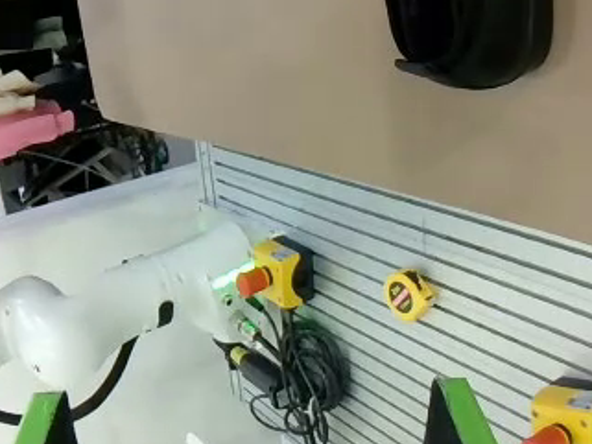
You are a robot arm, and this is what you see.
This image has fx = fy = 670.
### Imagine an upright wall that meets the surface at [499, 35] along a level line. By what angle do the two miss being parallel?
7 degrees

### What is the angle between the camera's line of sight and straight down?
58 degrees

